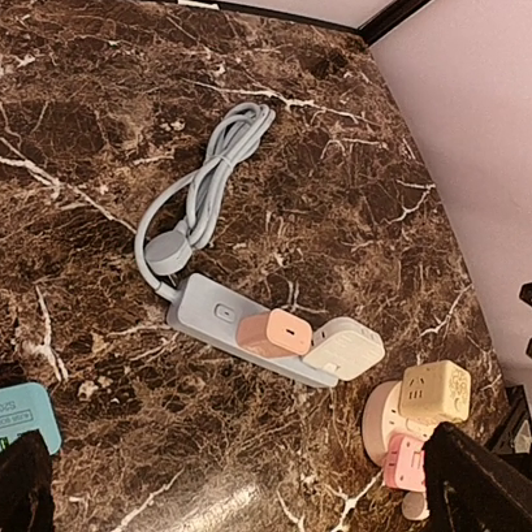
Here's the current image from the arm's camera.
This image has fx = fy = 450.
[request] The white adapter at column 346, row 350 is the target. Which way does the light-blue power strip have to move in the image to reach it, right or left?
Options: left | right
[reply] right
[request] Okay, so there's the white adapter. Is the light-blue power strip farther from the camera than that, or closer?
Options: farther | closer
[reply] closer
